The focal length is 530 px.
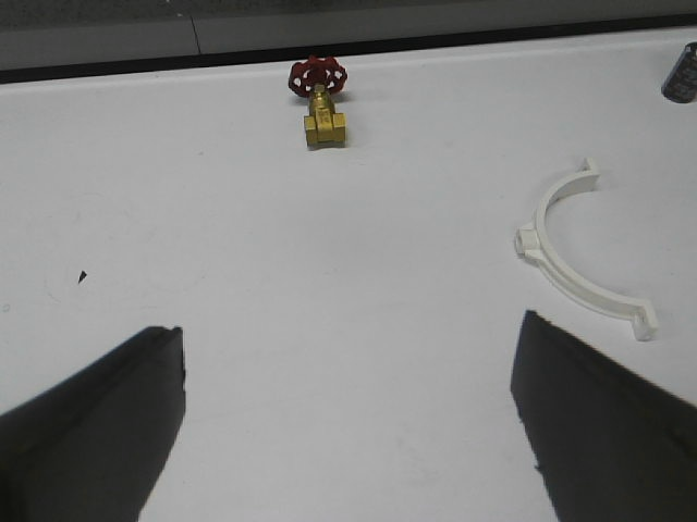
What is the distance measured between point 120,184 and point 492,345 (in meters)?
0.313

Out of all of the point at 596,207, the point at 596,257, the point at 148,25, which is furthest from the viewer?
the point at 148,25

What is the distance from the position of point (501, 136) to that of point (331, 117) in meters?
0.149

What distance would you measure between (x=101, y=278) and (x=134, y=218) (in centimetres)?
5.6

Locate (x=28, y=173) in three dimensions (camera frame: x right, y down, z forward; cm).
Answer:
(-26.3, -5.2, 44.1)

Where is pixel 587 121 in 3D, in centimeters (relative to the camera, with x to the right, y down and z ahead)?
(21.0, -10.2, 47.4)

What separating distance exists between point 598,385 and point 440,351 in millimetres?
273

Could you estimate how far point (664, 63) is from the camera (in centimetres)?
52.1

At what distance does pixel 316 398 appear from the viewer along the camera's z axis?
1.090 feet

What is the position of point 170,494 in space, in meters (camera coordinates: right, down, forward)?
(-0.100, 0.144, 0.301)

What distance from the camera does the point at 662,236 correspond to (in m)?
0.402

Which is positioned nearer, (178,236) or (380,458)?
(380,458)

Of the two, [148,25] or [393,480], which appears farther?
[148,25]

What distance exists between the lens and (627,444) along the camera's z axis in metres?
0.075

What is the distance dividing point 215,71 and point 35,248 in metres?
0.231

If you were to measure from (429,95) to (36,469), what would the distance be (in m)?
0.475

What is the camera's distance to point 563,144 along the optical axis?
45.9cm

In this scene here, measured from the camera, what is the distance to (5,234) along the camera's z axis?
40.6 centimetres

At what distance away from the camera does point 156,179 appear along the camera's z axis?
437 mm

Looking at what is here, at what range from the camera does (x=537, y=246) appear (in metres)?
0.383

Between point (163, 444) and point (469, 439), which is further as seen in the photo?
point (469, 439)

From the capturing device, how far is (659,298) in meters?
0.372

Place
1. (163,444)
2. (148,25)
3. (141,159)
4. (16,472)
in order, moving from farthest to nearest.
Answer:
(148,25) > (141,159) > (163,444) > (16,472)
